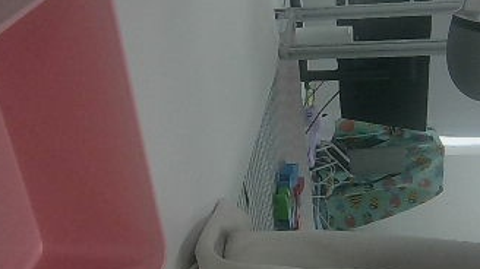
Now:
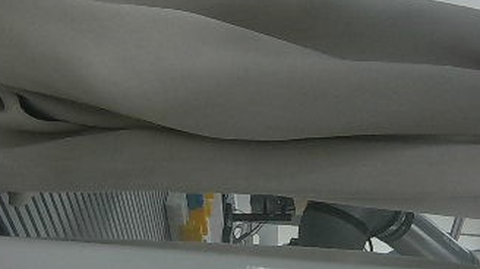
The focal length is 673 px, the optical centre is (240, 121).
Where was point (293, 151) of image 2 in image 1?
out of view
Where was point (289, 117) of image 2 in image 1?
out of view
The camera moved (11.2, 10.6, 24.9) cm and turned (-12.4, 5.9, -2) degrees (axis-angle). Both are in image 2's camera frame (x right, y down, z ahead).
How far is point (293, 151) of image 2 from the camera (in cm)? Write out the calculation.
Same point in image 1: out of view, so can't triangulate
Depth by eye ~ 64.5 cm
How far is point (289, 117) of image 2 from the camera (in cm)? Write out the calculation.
Same point in image 1: out of view, so can't triangulate
Depth by eye ~ 61.6 cm
